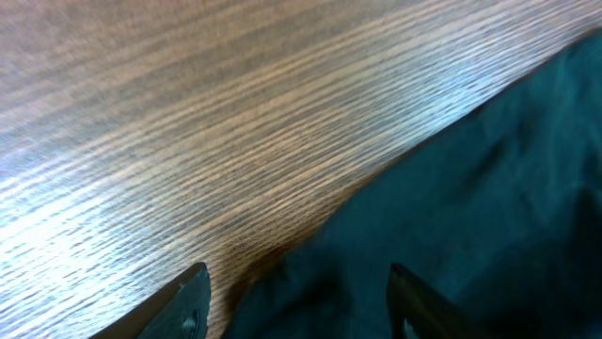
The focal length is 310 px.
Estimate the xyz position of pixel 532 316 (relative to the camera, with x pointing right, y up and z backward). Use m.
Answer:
(0.099, -0.063, -0.130)

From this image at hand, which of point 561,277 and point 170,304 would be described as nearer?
point 170,304

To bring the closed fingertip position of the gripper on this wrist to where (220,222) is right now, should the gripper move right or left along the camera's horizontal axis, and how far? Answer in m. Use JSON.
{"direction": "left", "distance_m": 0.029}

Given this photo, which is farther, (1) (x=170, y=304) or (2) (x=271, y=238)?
(2) (x=271, y=238)

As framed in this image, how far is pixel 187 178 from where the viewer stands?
0.363ft

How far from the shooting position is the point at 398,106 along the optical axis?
12.6 cm

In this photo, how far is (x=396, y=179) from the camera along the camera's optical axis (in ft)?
0.405

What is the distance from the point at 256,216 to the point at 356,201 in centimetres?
3.9

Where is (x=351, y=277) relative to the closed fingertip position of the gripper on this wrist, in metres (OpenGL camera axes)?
(0.020, -0.007, -0.022)

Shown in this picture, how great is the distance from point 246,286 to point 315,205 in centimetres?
3.9

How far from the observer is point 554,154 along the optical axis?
0.137 m

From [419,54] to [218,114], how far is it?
0.087 m

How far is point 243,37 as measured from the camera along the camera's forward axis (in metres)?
0.117

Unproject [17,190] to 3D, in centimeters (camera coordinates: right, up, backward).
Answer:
(-9.5, -0.7, -10.1)

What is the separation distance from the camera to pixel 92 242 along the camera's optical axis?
10.4cm

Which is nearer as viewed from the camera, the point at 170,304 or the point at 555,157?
the point at 170,304

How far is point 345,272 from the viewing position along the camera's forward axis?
117mm

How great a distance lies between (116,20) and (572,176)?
201mm

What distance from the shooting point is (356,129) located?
0.402ft

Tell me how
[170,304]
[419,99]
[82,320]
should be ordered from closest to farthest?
1. [170,304]
2. [82,320]
3. [419,99]

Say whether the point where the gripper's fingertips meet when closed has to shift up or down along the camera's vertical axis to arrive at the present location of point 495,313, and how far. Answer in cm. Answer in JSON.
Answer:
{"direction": "down", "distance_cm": 2.7}

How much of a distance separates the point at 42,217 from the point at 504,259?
17.7 cm

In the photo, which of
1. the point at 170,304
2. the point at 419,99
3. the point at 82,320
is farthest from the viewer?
the point at 419,99

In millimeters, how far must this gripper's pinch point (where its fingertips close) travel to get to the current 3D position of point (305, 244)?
21

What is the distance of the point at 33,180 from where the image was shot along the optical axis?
10.2 centimetres

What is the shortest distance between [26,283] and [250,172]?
0.268 feet

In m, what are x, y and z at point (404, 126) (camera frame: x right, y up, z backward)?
(0.043, 0.018, -0.126)
